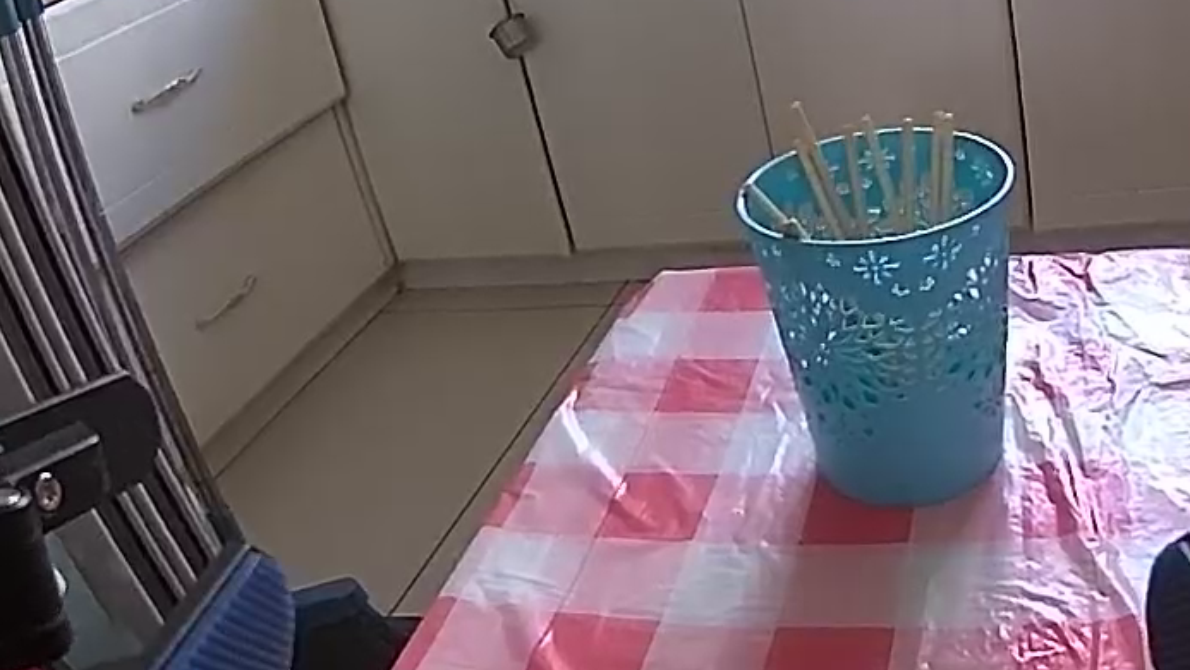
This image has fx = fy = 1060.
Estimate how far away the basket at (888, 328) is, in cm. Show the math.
Actual size: about 10.8 cm
Opposite edges: (779, 337), (1006, 312)
Size in pixels = sqrt((1006 - 779)^2 + (337 - 312)^2) = 228 px
Distance from the camera = focal length * actual size / size in pixels = 1060 * 10.8 / 228 = 50.2 cm
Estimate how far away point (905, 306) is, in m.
0.460
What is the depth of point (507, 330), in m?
1.711
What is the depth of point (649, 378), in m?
0.678
